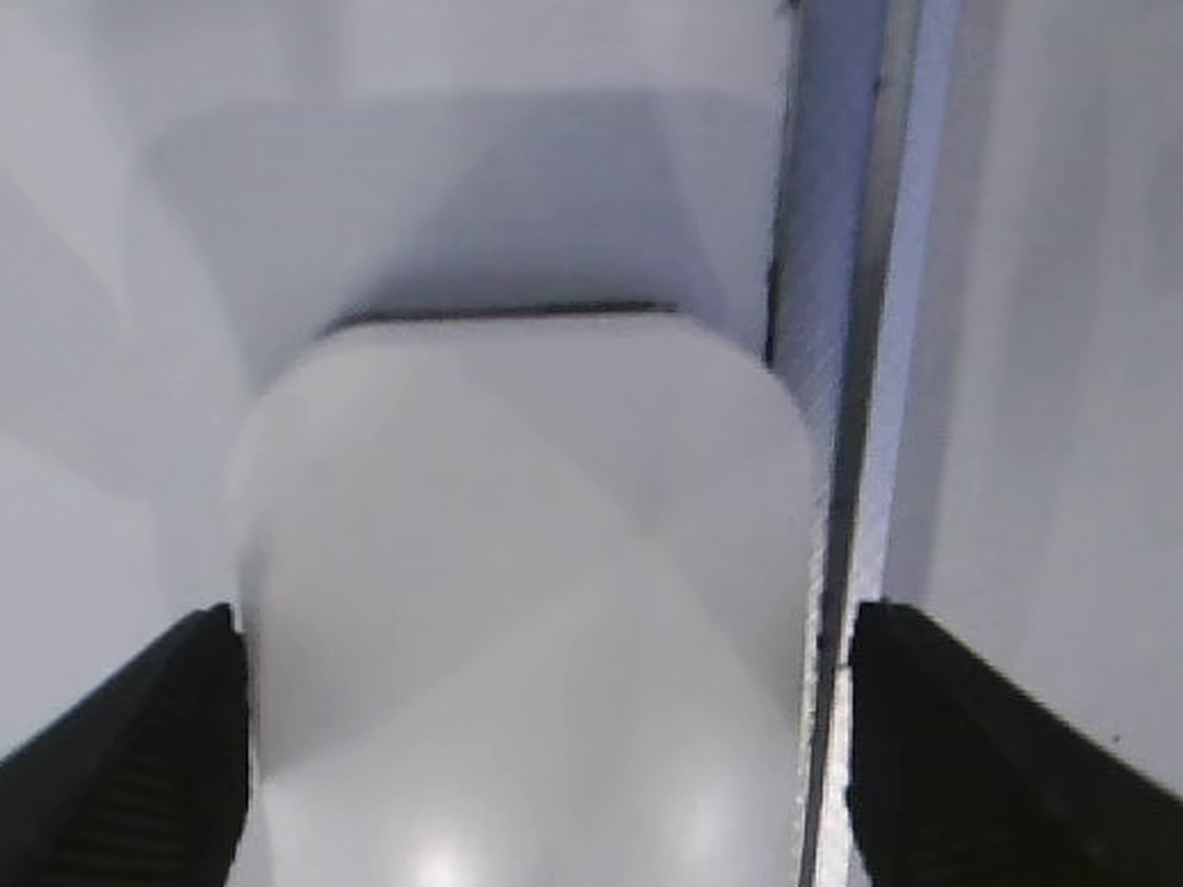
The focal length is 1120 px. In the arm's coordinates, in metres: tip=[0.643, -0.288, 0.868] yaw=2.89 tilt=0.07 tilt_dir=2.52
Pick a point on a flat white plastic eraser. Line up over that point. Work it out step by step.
Flat white plastic eraser: pixel (529, 669)
Where the gripper would land: (542, 647)
Error right in the image ~ -0.001 m
Error up in the image ~ -0.002 m
Image right, in the arm's axes = (cos(yaw), sin(yaw)) = (cos(2.89), sin(2.89)) = (-0.969, 0.249)
Image up, in the arm's axes = (-sin(yaw), cos(yaw)) = (-0.249, -0.969)
Move = error right * image right + error up * image up = -0.001 * (-0.969, 0.249) + (-0.002) * (-0.249, -0.969) = (0.001, 0.002) m
Goal = tip + move = (0.643, -0.288) + (0.001, 0.002) = (0.644, -0.286) m
Distance to move = sqrt(0.001**2 + 0.002**2) = 0.002 m
Lined up already (within 0.02 m)? 0.002 < 0.02, so yes
